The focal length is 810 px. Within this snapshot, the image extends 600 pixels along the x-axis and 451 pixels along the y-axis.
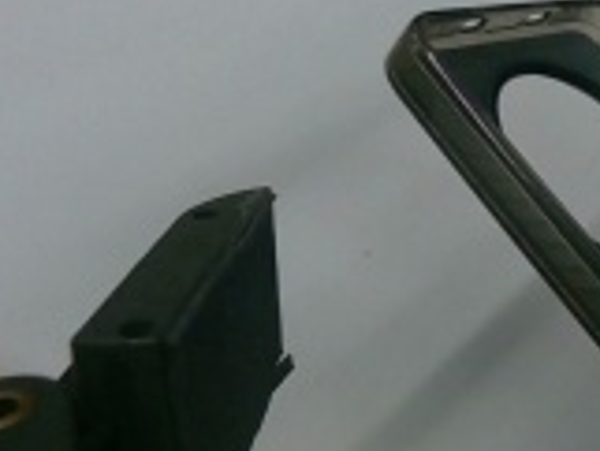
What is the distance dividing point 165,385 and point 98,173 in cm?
20.4

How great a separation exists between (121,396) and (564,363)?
185 mm

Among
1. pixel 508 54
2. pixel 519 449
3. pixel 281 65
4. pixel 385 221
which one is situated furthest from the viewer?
pixel 281 65

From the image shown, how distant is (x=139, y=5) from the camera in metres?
0.31

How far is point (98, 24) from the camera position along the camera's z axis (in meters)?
0.30

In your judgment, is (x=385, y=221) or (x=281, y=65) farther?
(x=281, y=65)

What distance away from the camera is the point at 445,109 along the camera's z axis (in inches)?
5.34

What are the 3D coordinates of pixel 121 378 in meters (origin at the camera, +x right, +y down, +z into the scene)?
(-0.015, 0.013, 0.073)

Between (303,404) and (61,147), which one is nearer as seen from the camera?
(303,404)

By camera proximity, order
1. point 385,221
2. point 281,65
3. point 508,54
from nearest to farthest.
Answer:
point 508,54, point 385,221, point 281,65

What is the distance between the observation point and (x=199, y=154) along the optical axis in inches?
10.71

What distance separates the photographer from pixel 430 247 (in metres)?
0.25

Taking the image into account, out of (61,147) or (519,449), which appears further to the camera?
(61,147)

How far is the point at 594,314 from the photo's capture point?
0.12 meters

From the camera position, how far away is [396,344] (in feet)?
0.78

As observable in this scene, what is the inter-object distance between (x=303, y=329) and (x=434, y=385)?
0.04 meters

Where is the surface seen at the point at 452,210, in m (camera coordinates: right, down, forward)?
(0.050, -0.005, 0.260)

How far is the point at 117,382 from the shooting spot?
7.3 cm

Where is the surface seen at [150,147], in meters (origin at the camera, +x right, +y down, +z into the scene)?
(-0.047, -0.026, 0.274)

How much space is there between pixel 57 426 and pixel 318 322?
0.17 m

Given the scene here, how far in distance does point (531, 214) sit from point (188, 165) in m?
0.16

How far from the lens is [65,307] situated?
0.24m
